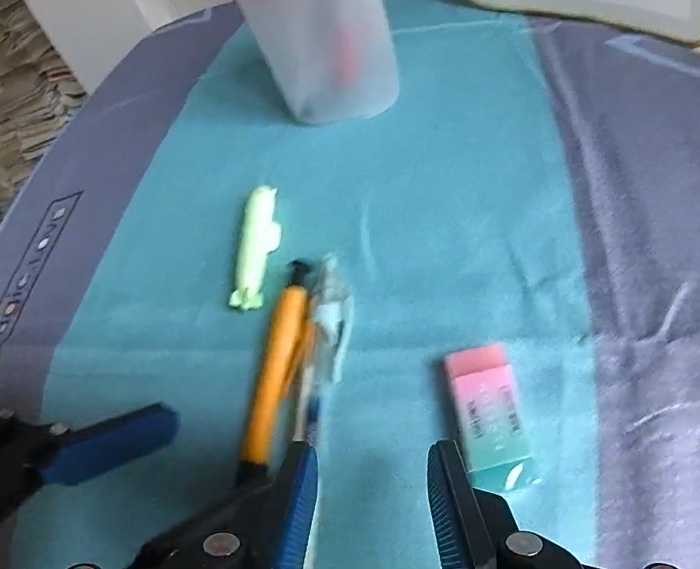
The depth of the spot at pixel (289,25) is 8.1 in.
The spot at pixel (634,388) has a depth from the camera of 5.2 in.
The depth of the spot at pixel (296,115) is 10.4 in.
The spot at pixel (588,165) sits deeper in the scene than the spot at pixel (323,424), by 1.3 in.
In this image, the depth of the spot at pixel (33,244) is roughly 11.5 in.
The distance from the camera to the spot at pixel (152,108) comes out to 13.5 in.
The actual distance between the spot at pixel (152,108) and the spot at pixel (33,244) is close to 5.5 in.
